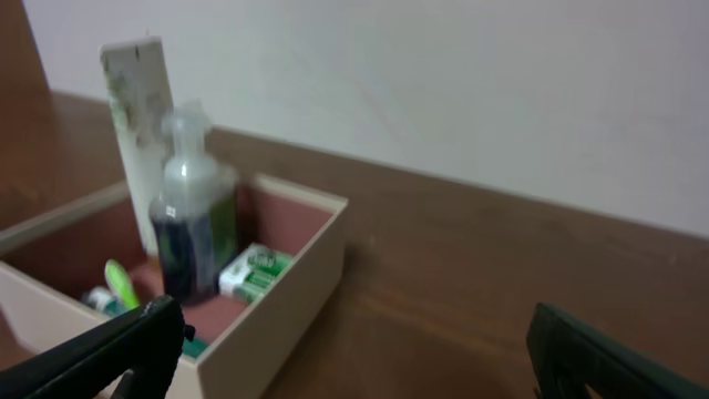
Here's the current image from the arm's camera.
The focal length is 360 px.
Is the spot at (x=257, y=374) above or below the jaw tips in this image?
In the image, the spot at (x=257, y=374) is below the jaw tips.
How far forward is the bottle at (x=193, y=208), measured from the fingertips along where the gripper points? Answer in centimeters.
Close to 17.9cm.
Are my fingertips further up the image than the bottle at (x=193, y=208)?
No.
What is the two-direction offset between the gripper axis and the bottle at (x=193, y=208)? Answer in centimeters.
Go 12.5cm to the left and 5.3cm down.
